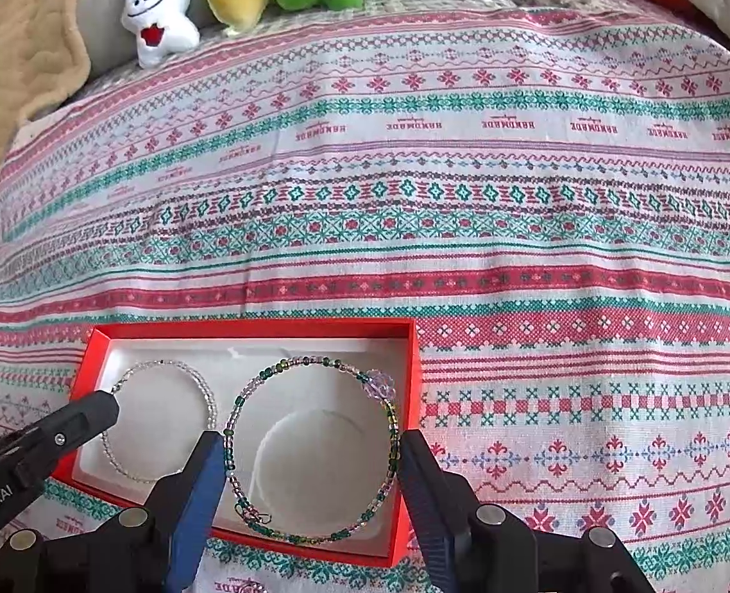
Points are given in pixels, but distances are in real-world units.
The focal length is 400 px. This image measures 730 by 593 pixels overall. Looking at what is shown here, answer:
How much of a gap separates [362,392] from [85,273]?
0.268 metres

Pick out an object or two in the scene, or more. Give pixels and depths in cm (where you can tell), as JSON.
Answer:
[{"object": "clear bracelet", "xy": [160, 420]}, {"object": "red box", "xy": [256, 327], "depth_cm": 17.3}, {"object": "green bracelet", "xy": [314, 452]}]

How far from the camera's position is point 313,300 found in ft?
0.743

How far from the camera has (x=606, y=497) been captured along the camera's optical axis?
0.140m

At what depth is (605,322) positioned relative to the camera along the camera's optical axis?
18.1 cm

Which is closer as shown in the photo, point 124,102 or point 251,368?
point 251,368

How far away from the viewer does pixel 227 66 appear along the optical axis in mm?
341

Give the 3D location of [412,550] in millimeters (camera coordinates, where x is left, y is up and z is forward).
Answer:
(-25, -115, 154)

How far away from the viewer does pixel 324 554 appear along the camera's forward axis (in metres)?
0.114

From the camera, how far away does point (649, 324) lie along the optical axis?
0.174 metres

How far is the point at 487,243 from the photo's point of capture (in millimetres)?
217

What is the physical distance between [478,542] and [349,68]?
0.344 m

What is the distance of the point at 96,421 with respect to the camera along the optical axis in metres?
0.144

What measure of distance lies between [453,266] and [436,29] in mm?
250

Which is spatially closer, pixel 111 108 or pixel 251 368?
pixel 251 368

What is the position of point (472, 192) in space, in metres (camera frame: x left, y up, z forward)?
(-0.071, 0.069, 0.245)

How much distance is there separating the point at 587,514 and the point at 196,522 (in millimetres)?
163

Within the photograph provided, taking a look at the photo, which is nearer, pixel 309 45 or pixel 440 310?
pixel 440 310
